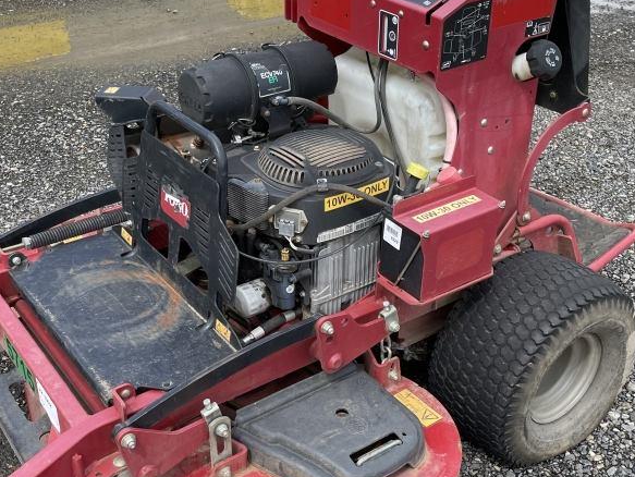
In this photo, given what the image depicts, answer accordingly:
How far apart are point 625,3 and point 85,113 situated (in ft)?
17.3

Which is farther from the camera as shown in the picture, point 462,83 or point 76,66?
point 76,66

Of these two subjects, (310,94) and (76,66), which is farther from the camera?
(76,66)

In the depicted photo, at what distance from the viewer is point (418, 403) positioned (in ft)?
9.71

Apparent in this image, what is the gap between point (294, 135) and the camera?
3.04m

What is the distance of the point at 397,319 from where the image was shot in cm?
300

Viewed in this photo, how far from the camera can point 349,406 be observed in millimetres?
2859

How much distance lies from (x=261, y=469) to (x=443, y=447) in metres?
0.58

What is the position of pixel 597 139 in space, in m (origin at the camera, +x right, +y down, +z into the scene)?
(1.85, -0.65, 5.94)

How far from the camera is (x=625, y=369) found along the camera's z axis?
3.41 m

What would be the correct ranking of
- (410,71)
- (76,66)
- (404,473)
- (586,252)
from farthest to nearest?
(76,66) → (586,252) → (410,71) → (404,473)

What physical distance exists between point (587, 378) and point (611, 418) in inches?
11.7

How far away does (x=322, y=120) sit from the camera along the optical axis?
3.47 metres

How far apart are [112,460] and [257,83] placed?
4.41 feet

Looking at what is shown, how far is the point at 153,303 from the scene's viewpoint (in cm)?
308

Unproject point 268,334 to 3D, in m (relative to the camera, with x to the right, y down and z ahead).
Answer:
(-0.16, 0.32, 2.91)

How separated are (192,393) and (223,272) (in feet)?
1.31

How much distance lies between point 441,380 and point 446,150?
814 millimetres

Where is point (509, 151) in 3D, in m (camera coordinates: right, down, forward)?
(0.70, -0.32, 3.28)

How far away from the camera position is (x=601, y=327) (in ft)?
10.4

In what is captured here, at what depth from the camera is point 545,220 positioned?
346 centimetres

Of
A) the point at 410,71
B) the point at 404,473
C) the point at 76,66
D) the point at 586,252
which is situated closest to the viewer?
the point at 404,473
